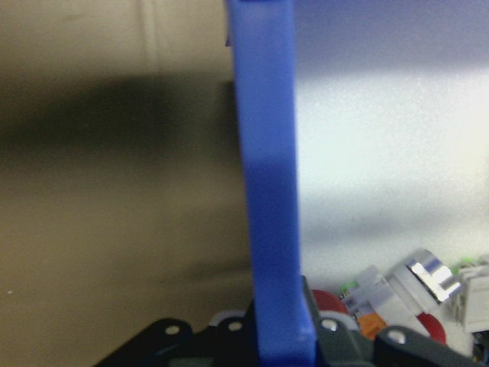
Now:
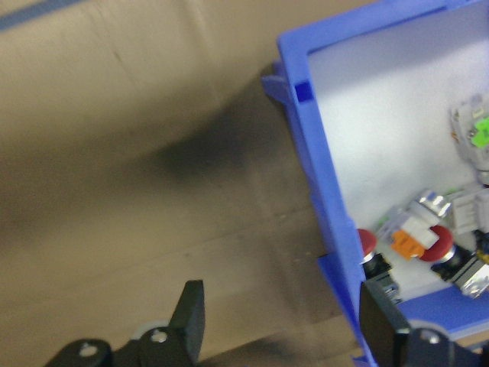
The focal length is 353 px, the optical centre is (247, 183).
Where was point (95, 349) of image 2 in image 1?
on the gripper
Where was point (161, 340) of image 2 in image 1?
on the gripper
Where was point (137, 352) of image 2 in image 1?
on the gripper
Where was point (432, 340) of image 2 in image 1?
on the gripper
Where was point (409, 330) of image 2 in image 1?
on the gripper
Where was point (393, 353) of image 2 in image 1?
on the gripper
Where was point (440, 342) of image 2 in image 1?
on the gripper
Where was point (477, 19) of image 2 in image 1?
out of view
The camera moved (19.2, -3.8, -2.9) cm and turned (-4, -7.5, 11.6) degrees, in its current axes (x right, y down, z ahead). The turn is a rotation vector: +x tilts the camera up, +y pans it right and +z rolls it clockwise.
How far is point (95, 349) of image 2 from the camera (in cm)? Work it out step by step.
Match in image 1: it moves with the camera, so can't triangulate
Depth ≈ 10.0 cm
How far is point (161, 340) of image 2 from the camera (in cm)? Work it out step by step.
Match in image 1: it moves with the camera, so can't triangulate
Depth ≈ 10.5 cm
